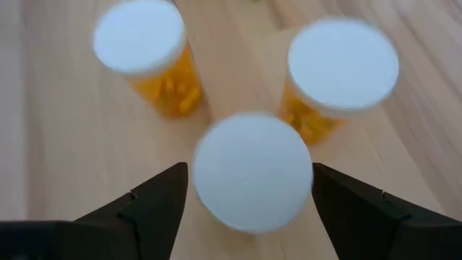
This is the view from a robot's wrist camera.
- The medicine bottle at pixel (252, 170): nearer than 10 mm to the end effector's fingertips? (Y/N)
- N
